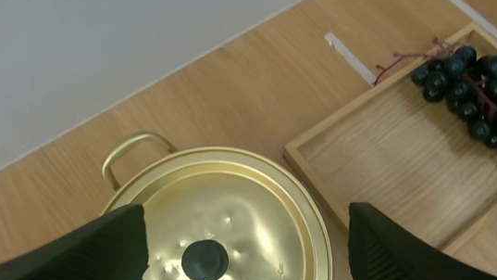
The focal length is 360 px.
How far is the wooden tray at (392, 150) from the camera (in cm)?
32.4
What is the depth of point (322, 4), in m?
0.440
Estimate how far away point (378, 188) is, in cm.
33.6
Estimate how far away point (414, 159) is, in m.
0.348
